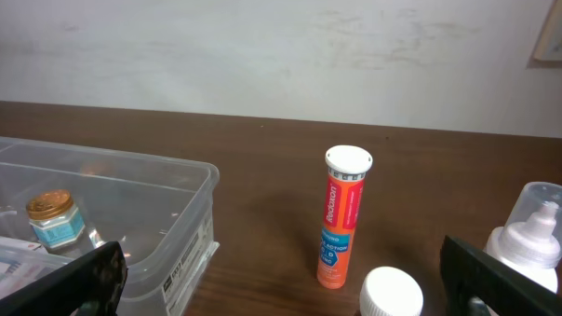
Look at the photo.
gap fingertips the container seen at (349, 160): 5.5 inches
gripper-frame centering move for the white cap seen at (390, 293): right: 2.4 inches and down: 2.3 inches
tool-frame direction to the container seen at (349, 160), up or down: down
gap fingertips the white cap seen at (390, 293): 3.6 inches
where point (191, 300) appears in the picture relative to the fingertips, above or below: below
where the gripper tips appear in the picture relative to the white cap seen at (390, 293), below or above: above
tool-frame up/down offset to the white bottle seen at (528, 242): down: 2.2 inches
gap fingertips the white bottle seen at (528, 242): 7.1 inches
